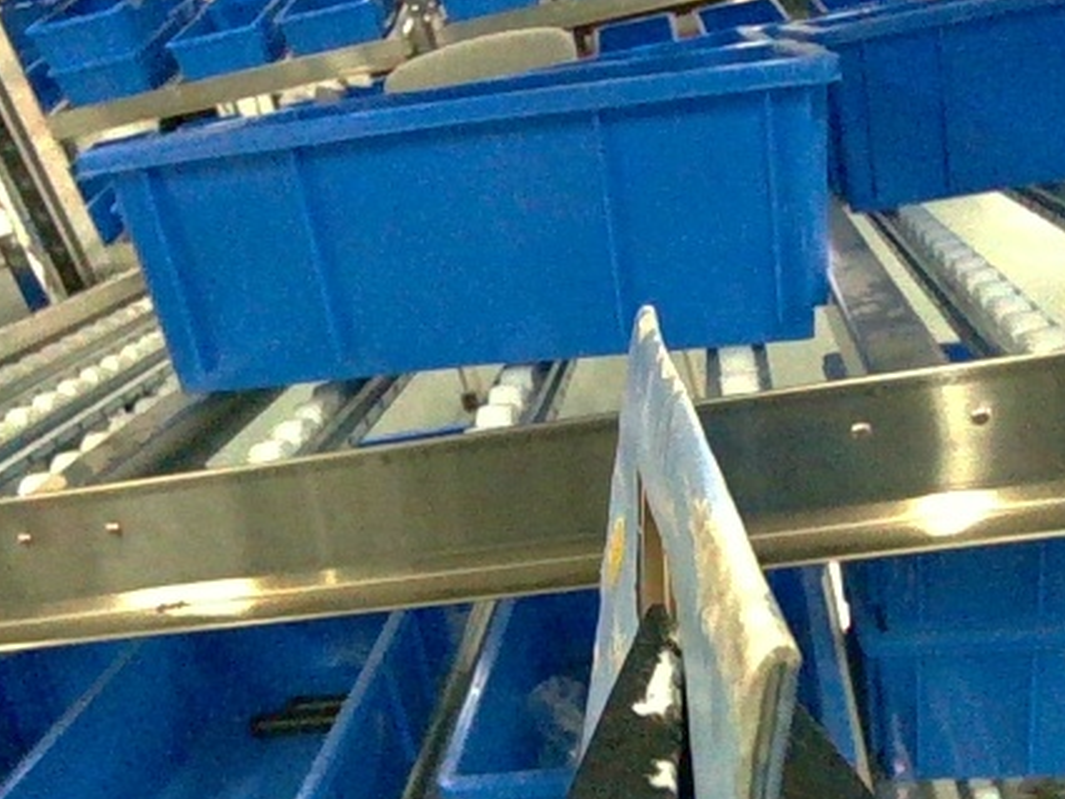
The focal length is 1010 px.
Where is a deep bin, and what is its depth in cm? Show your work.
Position in the image: (301, 261)
Edges: (139, 248), (825, 185)
Apparent span = √((825 - 139)² + (248 - 185)²) = 689 px
Actual span ≈ 44.3 cm
Distance = focal length × actual span / apparent span = 1010 × 44.3 / 689 = 64.9 cm
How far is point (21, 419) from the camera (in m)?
0.912
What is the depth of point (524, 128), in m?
0.600
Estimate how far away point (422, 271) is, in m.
0.650
